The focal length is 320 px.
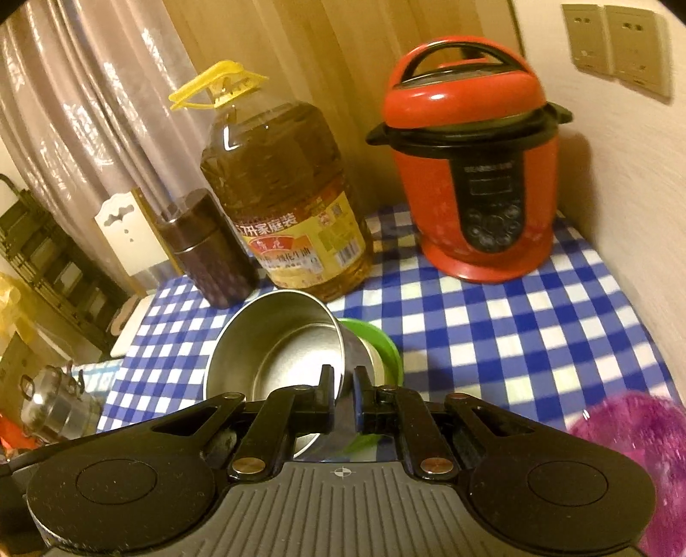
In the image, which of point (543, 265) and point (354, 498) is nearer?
point (354, 498)

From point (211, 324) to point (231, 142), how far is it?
33.0 cm

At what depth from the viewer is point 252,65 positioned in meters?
0.381

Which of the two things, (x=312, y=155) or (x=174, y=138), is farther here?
(x=174, y=138)

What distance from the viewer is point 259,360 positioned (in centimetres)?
21.2

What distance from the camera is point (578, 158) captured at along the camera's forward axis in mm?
333

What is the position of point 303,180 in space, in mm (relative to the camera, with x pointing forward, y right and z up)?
(348, -43, 132)

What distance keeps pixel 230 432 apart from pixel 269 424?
1.2 cm

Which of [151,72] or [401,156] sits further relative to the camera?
[151,72]

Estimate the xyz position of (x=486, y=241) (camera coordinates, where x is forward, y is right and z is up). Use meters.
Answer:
(0.333, 0.164, 0.062)

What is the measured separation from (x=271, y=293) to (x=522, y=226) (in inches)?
11.08

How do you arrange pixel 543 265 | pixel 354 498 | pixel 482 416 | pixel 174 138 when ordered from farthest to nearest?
pixel 174 138 → pixel 543 265 → pixel 482 416 → pixel 354 498

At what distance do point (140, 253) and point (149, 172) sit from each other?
0.410 m

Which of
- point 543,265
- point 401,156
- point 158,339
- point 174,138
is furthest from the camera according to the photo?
point 174,138

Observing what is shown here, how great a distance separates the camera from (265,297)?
19.5 centimetres

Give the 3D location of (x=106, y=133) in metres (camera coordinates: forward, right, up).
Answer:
(1.127, -1.184, 0.821)

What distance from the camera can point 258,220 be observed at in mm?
369

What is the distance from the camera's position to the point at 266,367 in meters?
0.213

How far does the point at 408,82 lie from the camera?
0.306 m

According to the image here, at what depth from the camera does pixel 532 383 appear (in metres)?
0.280

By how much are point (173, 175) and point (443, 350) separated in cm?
155.2

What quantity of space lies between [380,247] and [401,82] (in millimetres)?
265

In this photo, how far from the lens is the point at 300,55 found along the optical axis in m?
0.375
